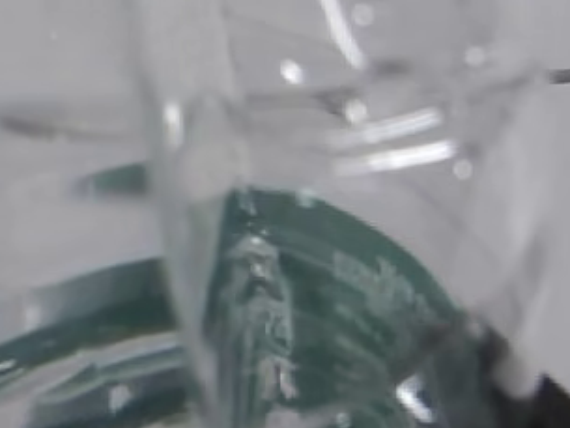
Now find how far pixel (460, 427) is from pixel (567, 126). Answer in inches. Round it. around 11 inches
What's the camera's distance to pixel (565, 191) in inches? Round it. around 14 inches
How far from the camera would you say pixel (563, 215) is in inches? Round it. around 14 inches
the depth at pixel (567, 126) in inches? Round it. around 14 inches
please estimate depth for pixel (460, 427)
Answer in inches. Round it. around 4 inches
